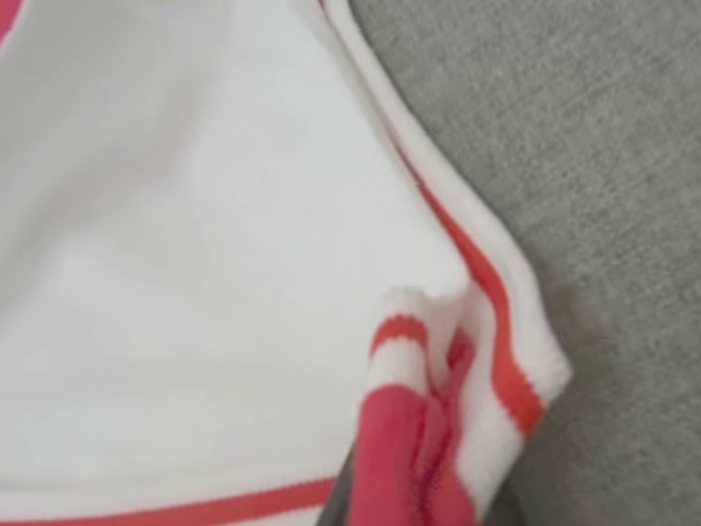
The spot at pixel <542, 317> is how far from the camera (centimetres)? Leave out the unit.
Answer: 9.2
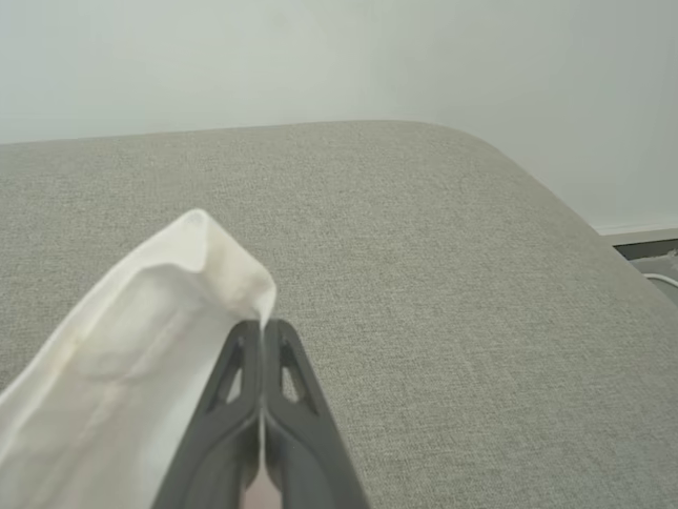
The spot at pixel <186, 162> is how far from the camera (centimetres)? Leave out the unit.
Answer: 35.4
